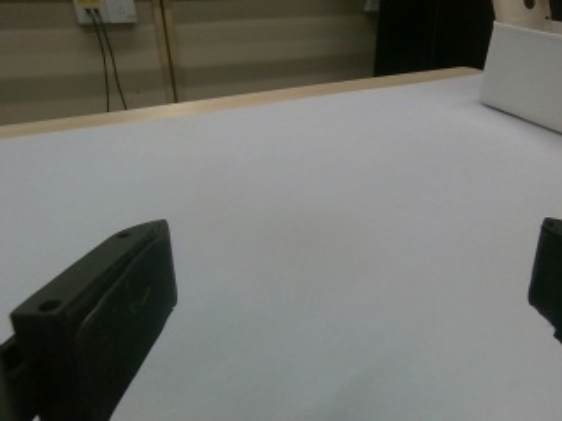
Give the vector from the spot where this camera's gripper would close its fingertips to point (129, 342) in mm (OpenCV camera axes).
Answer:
(-48, 18, -38)

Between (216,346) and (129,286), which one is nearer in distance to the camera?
(129,286)

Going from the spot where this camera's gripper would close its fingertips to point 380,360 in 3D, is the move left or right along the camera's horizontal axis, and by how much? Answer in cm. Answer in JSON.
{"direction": "right", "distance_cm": 2.8}

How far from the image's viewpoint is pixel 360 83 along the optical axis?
577 millimetres

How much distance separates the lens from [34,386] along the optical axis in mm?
62

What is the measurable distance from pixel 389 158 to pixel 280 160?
9.9cm

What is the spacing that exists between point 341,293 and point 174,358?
0.091 m

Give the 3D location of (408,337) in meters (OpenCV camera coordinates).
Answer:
(0.064, 0.064, 0.185)

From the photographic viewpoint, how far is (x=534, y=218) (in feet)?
0.873

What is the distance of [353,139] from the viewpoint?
0.371 metres

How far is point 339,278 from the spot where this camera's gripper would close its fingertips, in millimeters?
113

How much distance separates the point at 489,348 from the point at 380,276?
2.65 inches

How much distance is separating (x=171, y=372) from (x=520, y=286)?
0.632 ft

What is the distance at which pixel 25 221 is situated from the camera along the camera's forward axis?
26.2 cm

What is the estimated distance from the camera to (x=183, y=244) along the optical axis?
0.244 metres

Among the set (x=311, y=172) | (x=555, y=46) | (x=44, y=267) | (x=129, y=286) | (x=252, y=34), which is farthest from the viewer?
(x=252, y=34)

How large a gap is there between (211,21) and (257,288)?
1.448 metres

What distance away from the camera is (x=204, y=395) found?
0.165 metres

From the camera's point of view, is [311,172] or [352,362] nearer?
[352,362]

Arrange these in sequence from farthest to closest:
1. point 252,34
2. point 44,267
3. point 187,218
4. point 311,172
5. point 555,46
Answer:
point 252,34, point 555,46, point 311,172, point 187,218, point 44,267

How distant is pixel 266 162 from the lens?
0.331 meters

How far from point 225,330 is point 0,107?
142.6 centimetres

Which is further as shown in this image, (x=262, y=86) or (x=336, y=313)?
(x=262, y=86)

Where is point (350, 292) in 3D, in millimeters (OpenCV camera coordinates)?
(39, 46, 211)

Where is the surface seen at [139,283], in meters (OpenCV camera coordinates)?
(-0.028, 0.015, 0.078)

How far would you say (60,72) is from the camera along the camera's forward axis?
128.9 centimetres

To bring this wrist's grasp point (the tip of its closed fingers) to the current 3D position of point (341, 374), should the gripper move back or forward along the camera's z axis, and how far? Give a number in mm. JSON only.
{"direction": "forward", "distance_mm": 59}
